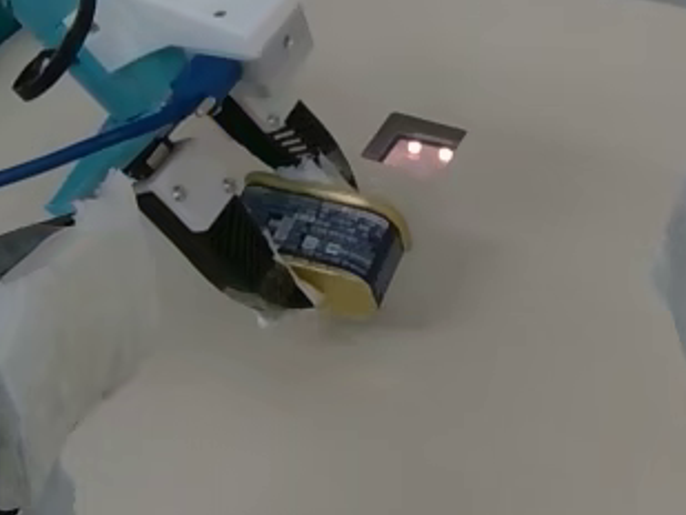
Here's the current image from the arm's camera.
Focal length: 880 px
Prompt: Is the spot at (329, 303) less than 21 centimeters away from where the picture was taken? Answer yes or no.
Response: No.

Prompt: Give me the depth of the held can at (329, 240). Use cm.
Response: 44.8 centimeters.

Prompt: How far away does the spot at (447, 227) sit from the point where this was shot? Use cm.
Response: 57.3 centimeters.

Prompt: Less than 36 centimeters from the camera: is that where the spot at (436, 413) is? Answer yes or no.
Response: No.

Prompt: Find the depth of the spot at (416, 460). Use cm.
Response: 47.5 centimeters.

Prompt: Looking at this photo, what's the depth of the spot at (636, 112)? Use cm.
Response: 60.8 centimeters.

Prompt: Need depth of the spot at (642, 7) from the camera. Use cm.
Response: 68.4 centimeters.

